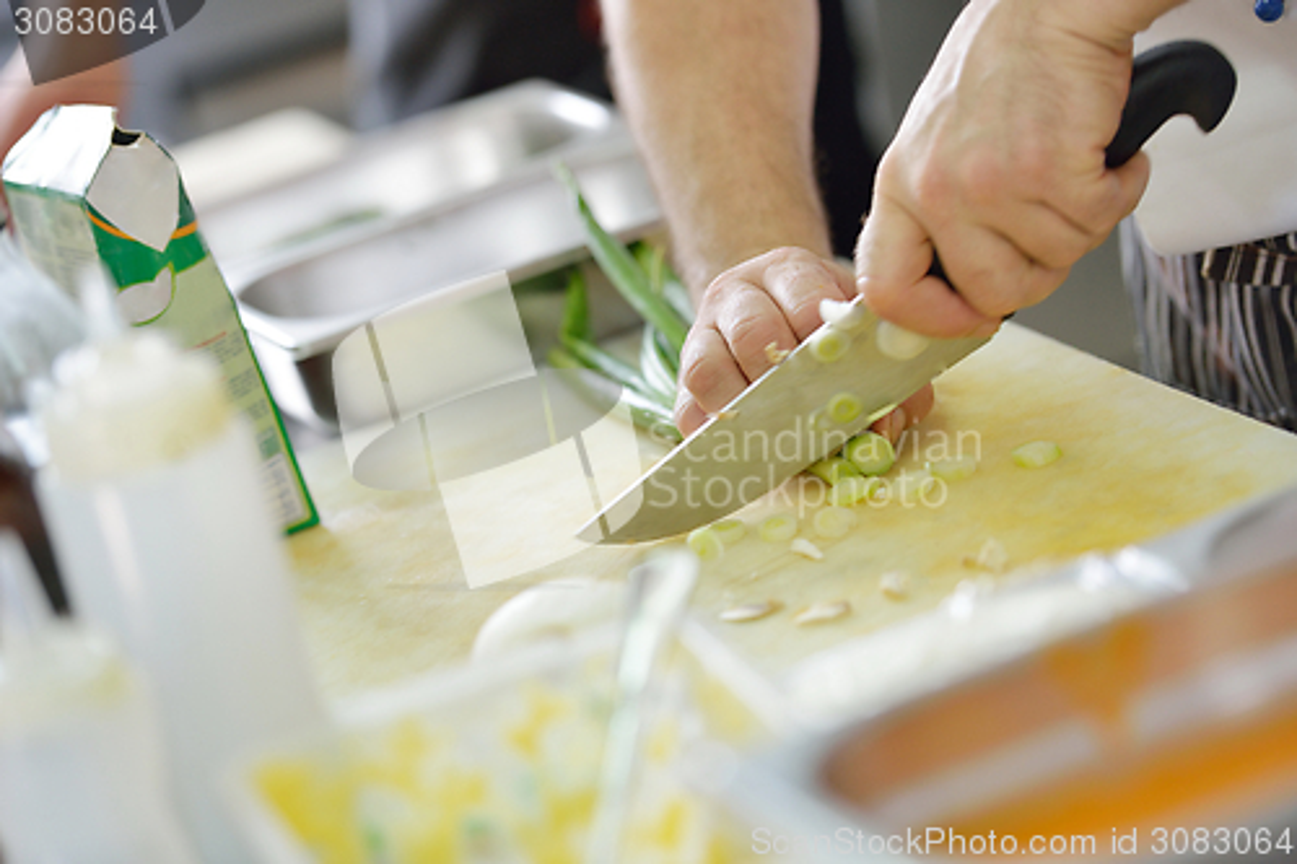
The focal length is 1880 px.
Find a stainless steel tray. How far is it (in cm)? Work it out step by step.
Position in the image: (434, 234)
Edge pixels: (247, 323), (631, 141)
Span in the image = sqrt((631 - 247)^2 + (323 - 141)^2) = 425 px
Physical span ≈ 23.9 cm
Depth = focal length * physical span / span in the image = 1880 * 23.9 / 425 = 105.7 cm
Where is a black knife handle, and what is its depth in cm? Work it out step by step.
Position in the image: (1163, 99)
Edge pixels: (929, 273), (1223, 55)
Span in the image = sqrt((1223 - 929)^2 + (273 - 55)^2) = 366 px
Physical span ≈ 13.7 cm
Depth = focal length * physical span / span in the image = 1880 * 13.7 / 366 = 70.4 cm
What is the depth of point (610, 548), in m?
0.776
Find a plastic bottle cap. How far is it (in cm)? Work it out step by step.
Position in the image: (128, 398)
Edge pixels: (40, 411), (224, 385)
Span in the image = sqrt((224 - 40)^2 + (411 - 385)^2) = 186 px
Physical span ≈ 5.1 cm
Depth = focal length * physical span / span in the image = 1880 * 5.1 / 186 = 51.5 cm
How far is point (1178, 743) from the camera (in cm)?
52.2
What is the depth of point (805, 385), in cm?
74.0
